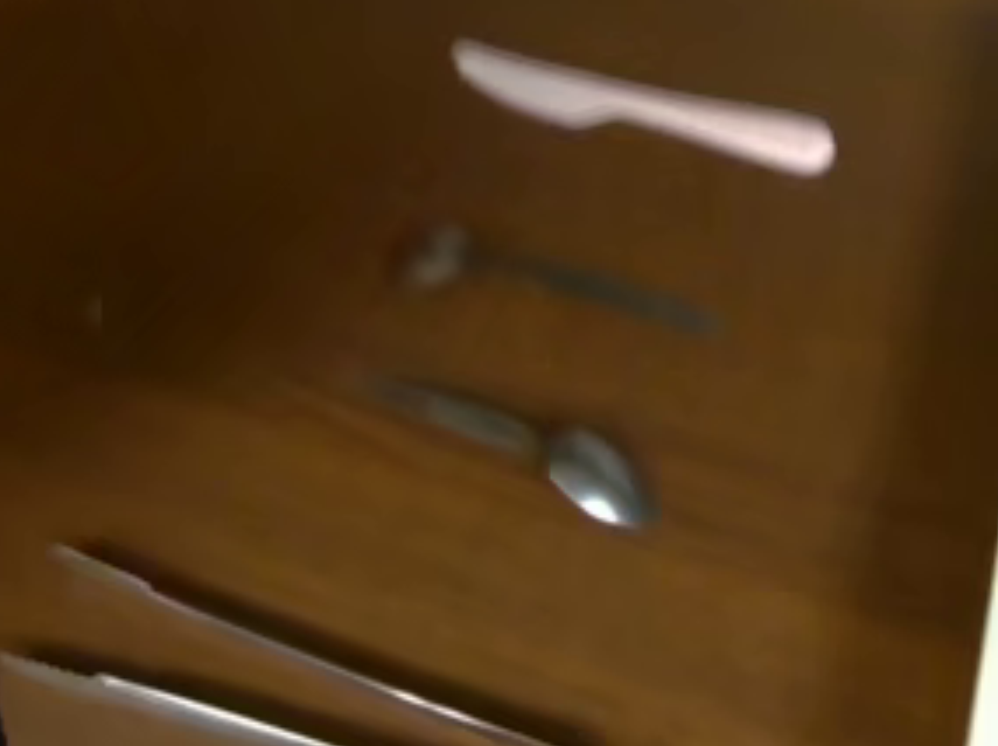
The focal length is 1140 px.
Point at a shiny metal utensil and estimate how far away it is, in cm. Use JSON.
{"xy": [586, 464], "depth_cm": 40.3}
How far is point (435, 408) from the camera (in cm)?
42.9
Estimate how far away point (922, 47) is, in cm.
48.8
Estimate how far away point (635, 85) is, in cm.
49.7
